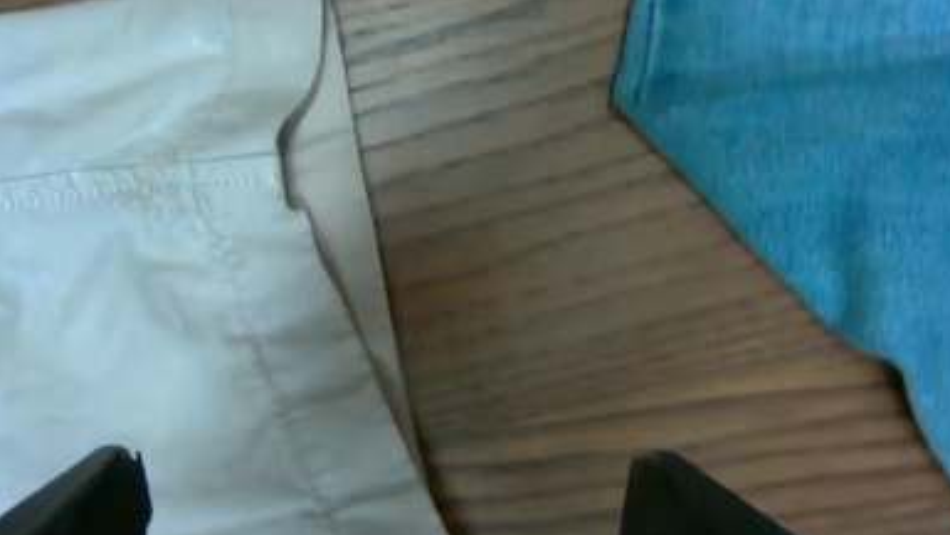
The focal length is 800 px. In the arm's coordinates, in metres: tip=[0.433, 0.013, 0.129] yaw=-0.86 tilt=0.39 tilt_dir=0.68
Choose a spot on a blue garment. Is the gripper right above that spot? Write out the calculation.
Blue garment: at (859, 82)
Where the gripper would land: (379, 301)
Offset right in the image ≈ 0.130 m
Offset up in the image ≈ 0.062 m
Image right, in the arm's axes = (cos(yaw), sin(yaw)) = (cos(-0.86), sin(-0.86)) = (0.652, -0.758)
Image up, in the arm's axes = (-sin(yaw), cos(yaw)) = (0.758, 0.652)
Move = offset right · image right + offset up · image up = 0.130 · (0.652, -0.758) + 0.062 · (0.758, 0.652) = (0.132, -0.058) m
New position = tip + move = (0.433, 0.013) + (0.132, -0.058) = (0.565, -0.045) m
Length of the move = √(0.132² + (-0.058)²) = 0.144 m
Lined up (within 0.02 m)? 0.144 ≥ 0.02, so no
